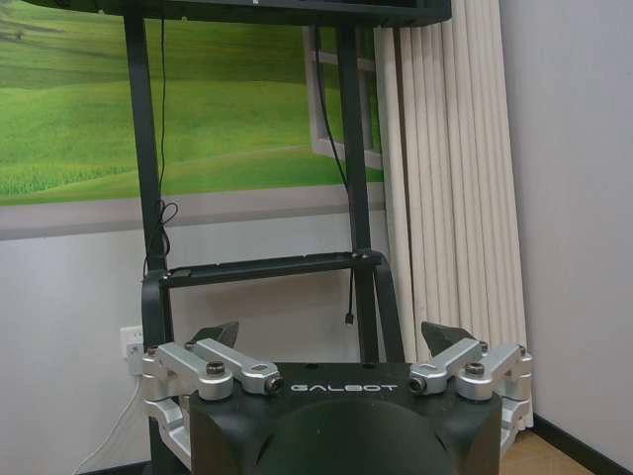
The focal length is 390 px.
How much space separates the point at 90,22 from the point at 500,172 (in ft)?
3.75

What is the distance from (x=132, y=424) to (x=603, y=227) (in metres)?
1.27

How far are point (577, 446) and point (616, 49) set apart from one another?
37.61 inches

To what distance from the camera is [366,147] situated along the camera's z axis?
1.13 m

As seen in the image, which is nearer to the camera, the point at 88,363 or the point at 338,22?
the point at 338,22

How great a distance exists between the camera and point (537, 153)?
1.03 m

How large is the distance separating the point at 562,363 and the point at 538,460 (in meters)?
0.26

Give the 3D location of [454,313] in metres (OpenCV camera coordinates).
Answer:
(0.389, 0.198, 1.050)

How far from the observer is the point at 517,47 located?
3.432 feet

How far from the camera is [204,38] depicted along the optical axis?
1018 mm

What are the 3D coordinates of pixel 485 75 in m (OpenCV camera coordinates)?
(0.473, -0.450, 1.047)

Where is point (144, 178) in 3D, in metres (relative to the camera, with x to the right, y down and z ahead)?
(-0.379, -0.141, 0.876)

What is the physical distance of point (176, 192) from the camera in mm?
1024

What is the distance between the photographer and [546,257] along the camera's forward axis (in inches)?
40.78

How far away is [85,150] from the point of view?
0.97m

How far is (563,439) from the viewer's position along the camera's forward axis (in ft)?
3.39

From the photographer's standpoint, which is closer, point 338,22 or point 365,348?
point 338,22

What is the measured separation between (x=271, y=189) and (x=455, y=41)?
63.5cm

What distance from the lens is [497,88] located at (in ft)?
3.46

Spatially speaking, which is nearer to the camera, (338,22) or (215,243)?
(338,22)

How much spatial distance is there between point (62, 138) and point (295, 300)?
0.73 m
